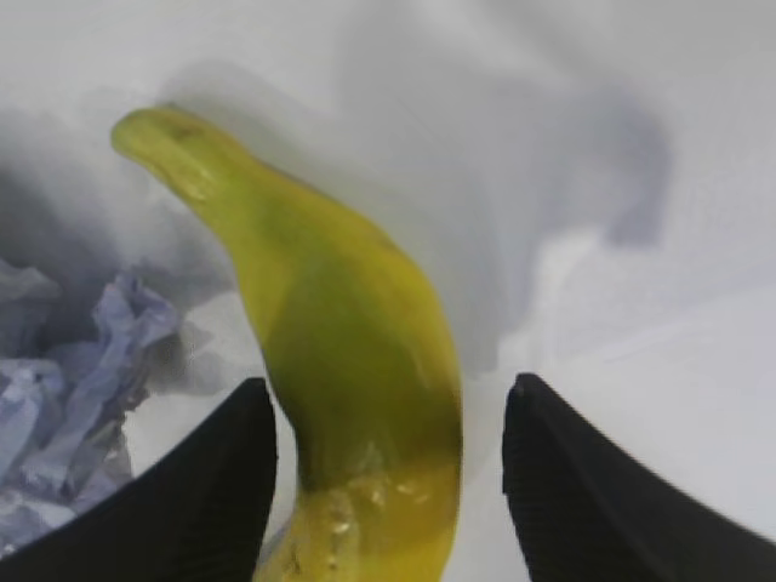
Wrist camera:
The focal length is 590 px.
Relative to my fingers, the bluish waste paper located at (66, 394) is on my left.
The sideways and vertical offset from the gripper's axis to the banana is 0.7 centimetres left and 2.4 centimetres up.
